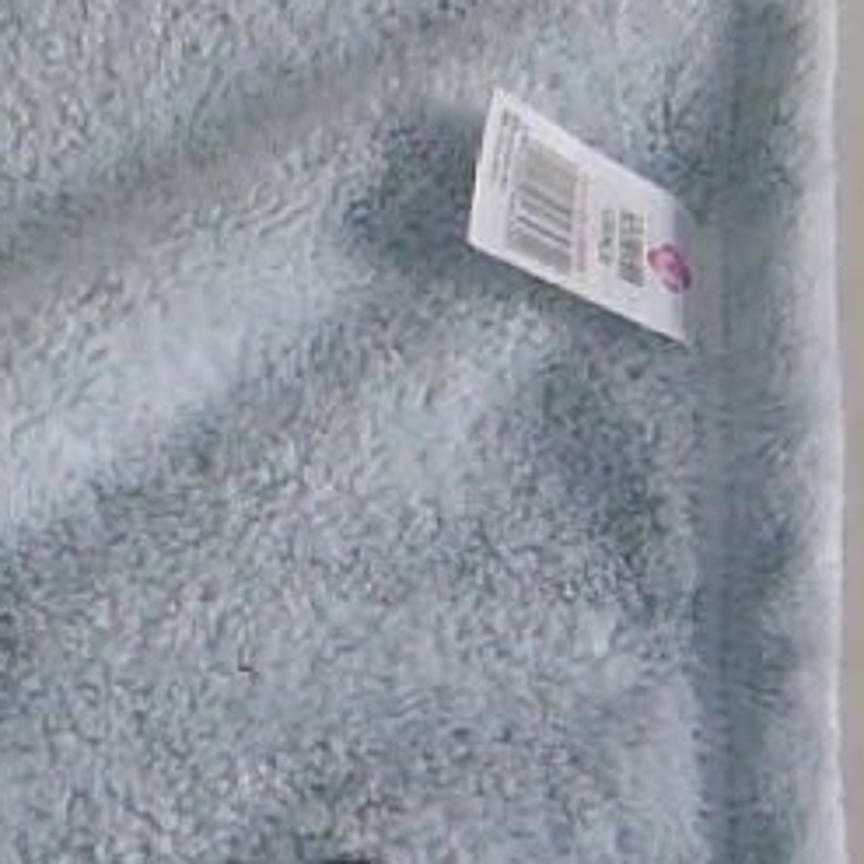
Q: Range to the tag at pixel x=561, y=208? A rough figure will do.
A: About 27 centimetres.
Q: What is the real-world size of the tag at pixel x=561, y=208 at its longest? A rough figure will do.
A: I'd say 4 centimetres.
